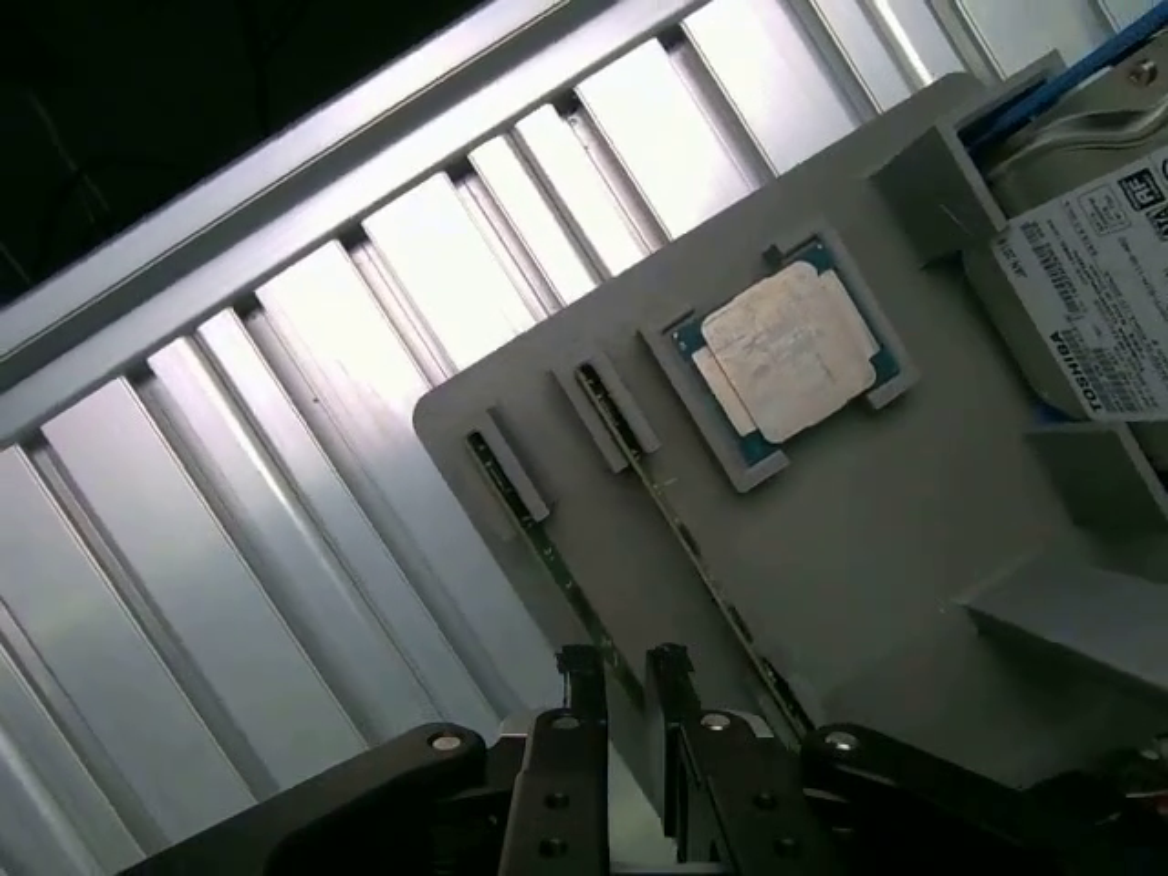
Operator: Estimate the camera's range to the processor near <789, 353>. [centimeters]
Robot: 20.6
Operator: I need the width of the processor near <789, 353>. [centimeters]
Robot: 5.2
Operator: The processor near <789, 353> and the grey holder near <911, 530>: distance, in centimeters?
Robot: 7.0
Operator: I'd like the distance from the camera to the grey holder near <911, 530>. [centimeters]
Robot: 22.2
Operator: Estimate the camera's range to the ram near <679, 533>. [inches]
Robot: 8.4
